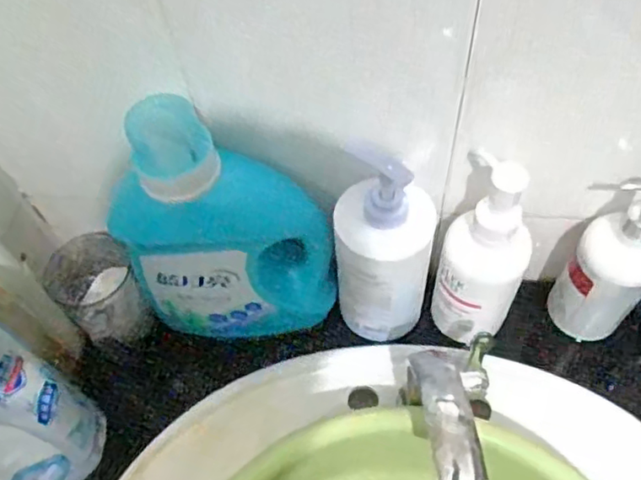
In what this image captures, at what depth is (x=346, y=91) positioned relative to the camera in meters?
0.479

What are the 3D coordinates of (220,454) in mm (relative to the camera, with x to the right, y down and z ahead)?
(-90, 194, 543)

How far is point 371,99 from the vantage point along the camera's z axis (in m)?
0.488

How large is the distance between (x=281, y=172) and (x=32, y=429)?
274 mm

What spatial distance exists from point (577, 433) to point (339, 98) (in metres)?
0.377

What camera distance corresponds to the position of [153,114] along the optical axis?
0.408 meters

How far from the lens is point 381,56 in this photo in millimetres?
480

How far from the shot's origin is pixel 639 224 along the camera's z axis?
0.459 m

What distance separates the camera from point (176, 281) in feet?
1.702

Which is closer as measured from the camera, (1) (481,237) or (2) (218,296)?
(1) (481,237)

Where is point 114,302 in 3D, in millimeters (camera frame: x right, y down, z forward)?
(-186, 57, 544)

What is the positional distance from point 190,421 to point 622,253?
40.3 cm

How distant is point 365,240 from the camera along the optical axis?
46.9cm

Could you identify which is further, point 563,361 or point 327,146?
point 563,361

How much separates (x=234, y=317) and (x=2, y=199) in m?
0.246

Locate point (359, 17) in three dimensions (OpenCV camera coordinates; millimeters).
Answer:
(31, -174, 464)

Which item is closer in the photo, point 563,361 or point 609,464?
point 609,464

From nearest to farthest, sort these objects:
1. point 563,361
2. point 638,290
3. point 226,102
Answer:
1. point 226,102
2. point 638,290
3. point 563,361

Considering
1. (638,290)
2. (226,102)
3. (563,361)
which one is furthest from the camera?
(563,361)

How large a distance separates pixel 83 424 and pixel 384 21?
425 millimetres

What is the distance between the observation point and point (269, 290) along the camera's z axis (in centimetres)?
55.1

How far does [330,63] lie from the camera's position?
46.8cm

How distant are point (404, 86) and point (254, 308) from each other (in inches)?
9.59
